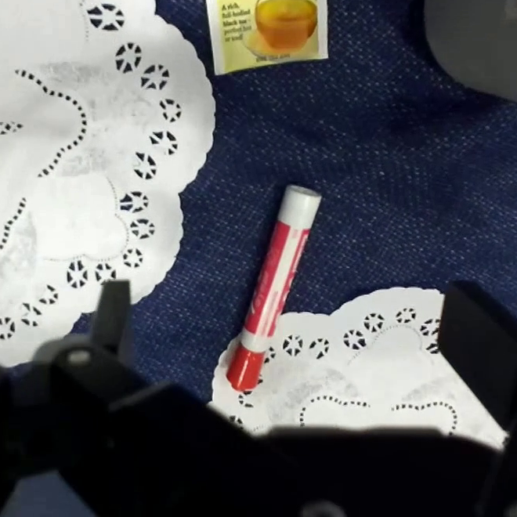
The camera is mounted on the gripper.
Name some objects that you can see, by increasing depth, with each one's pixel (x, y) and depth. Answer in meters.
1. red and white marker: [298, 211], 0.283 m
2. white paper doily: [375, 361], 0.334 m

